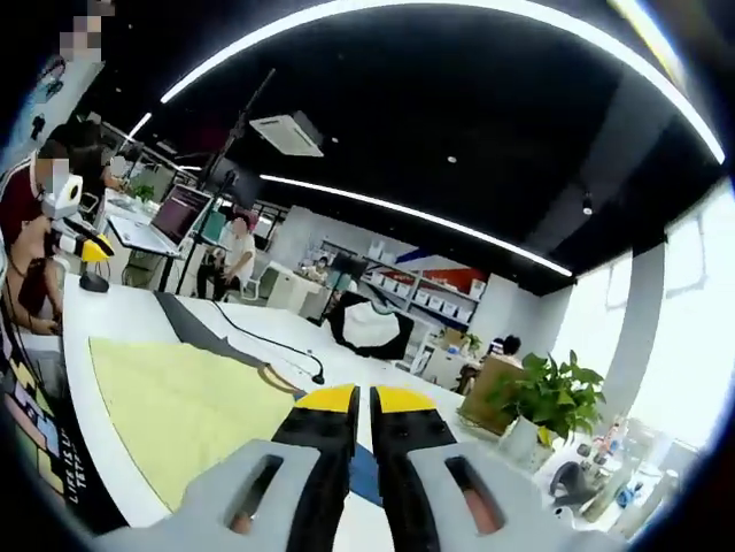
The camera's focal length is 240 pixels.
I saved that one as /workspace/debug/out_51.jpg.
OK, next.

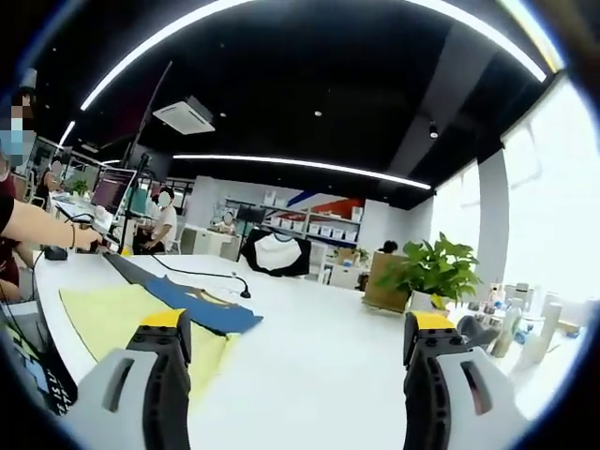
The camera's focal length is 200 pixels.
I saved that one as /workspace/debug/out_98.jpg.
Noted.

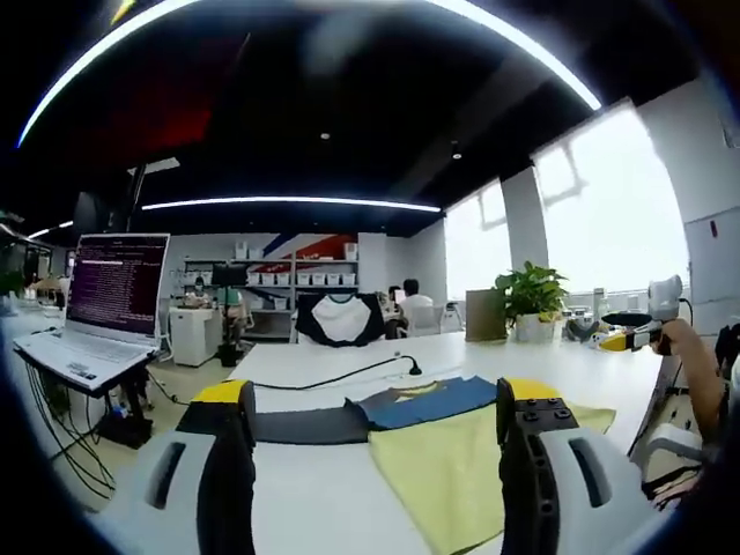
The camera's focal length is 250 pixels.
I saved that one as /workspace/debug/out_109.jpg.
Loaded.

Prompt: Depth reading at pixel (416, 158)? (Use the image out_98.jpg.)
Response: around 292 centimetres

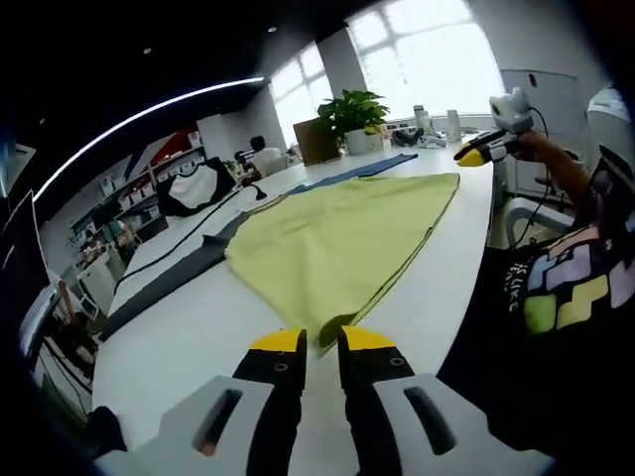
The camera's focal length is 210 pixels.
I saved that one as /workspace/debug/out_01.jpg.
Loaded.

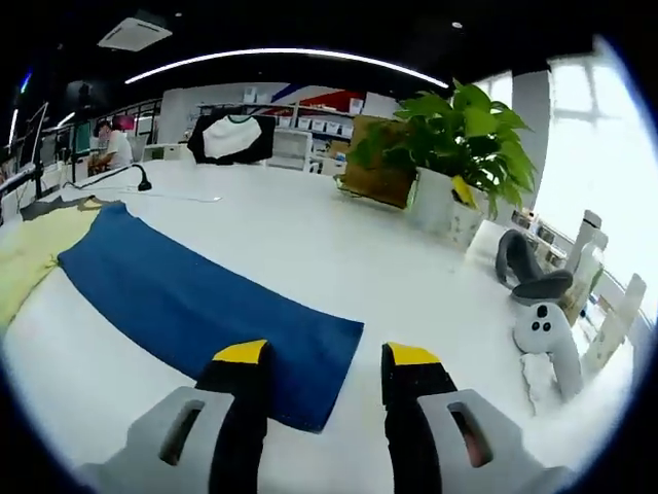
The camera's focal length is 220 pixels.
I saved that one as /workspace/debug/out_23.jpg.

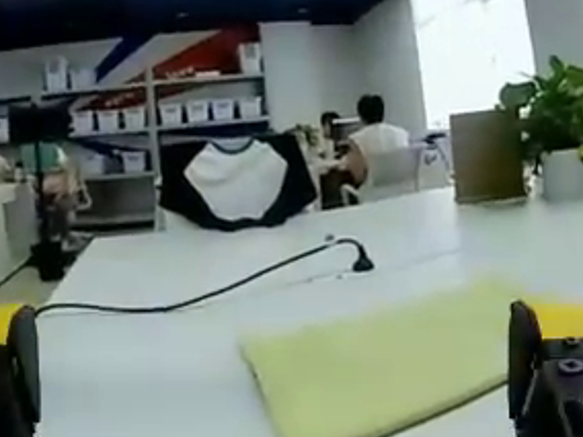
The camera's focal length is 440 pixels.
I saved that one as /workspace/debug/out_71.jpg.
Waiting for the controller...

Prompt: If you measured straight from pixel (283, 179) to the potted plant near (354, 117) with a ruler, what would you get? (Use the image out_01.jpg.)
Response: around 48 centimetres

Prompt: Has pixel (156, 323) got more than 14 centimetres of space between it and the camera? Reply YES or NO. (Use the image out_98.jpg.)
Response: NO

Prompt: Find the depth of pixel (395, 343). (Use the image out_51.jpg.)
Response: around 121 centimetres

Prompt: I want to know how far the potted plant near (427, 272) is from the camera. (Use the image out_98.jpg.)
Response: around 58 centimetres

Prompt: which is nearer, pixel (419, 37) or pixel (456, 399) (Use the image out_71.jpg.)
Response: pixel (456, 399)

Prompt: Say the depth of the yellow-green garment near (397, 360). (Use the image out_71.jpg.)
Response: around 43 centimetres

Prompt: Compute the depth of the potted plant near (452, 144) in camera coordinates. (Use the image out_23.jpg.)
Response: around 34 centimetres

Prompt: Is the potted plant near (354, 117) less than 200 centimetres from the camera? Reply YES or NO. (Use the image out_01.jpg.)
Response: YES

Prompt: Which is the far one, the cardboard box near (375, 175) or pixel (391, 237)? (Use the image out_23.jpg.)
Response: the cardboard box near (375, 175)

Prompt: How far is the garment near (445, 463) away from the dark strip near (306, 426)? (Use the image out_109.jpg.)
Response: around 24 centimetres

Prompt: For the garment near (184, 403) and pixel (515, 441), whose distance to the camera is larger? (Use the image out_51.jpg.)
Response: pixel (515, 441)

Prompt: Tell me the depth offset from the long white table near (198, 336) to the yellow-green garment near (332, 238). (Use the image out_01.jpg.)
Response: around 10 centimetres

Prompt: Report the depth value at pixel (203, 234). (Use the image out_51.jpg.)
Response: around 171 centimetres

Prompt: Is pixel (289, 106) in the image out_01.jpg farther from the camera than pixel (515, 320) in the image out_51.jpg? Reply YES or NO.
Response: NO

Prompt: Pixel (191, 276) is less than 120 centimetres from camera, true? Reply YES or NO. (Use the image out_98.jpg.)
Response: YES

